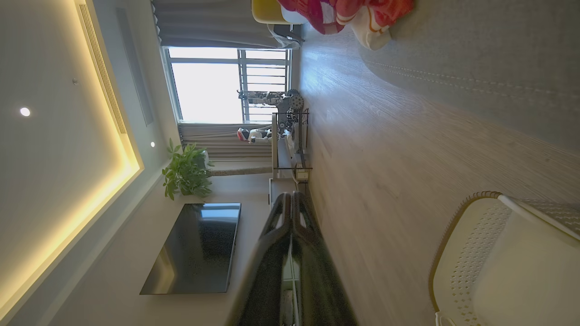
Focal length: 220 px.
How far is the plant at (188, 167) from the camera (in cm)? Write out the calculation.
Real size ≈ 68.2 cm
Opposite edges: (163, 169), (206, 166)
Size in pixels = √((206 − 163)² + (169 − 166)²) = 43 px
Distance from the camera = focal length × real size / size in pixels = 220 × 68.2 / 43 = 348.9 cm
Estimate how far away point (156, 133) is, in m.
3.838
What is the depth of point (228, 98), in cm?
389.2
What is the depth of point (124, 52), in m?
3.189
